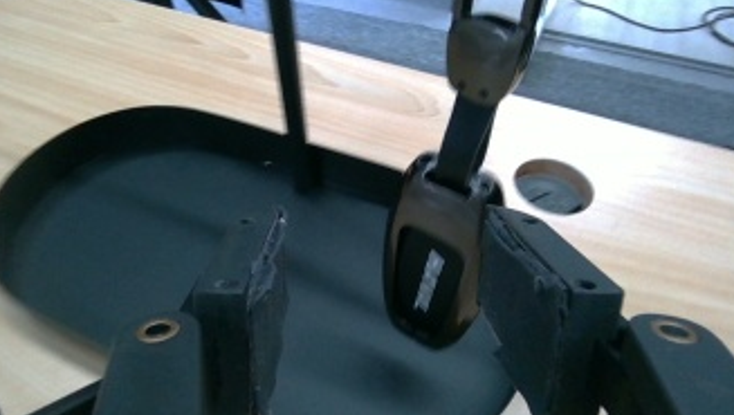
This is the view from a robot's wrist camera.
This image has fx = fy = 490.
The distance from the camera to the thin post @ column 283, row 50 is 22.3 cm.
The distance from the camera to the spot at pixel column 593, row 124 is 36.4 cm.
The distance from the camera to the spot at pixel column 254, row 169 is 31.7 cm.
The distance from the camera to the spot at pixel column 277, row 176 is 31.4 cm.
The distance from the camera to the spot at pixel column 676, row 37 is 166.9 cm.
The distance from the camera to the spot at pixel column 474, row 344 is 24.4 cm.
